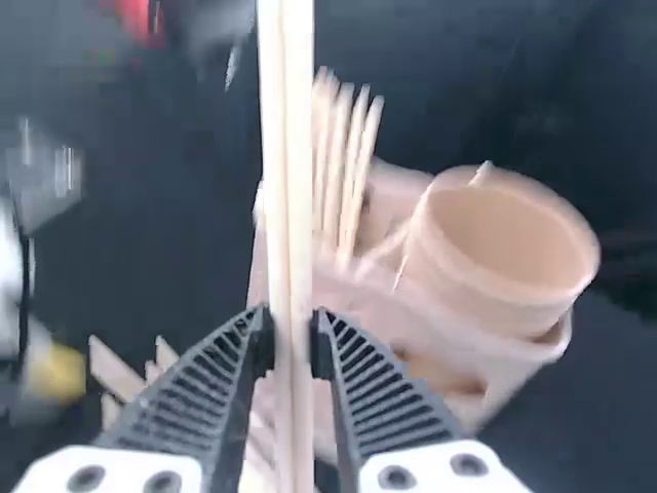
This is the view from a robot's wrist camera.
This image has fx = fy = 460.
The point at (524, 394) — depth? Reply in plain English.
The estimated depth of the point at (524, 394) from the camera is 33.2 cm.
The point at (147, 312) — depth? Reply in plain English.
The estimated depth of the point at (147, 312) from the camera is 31.8 cm.
The point at (199, 323) — depth? Reply in plain English.
The estimated depth of the point at (199, 323) from the camera is 32.1 cm.
The point at (255, 200) — depth? Reply in plain English.
The estimated depth of the point at (255, 200) from the camera is 41.3 cm.
The point at (184, 467) — depth? Reply in plain English.
The estimated depth of the point at (184, 467) from the camera is 7.2 cm.
The point at (93, 164) — depth? Reply in plain English.
The estimated depth of the point at (93, 164) from the camera is 40.9 cm.
How far is the point at (180, 136) away from the point at (93, 164)? Reply in plain English.
The estimated distance from the point at (93, 164) to the point at (180, 136) is 8.4 cm.
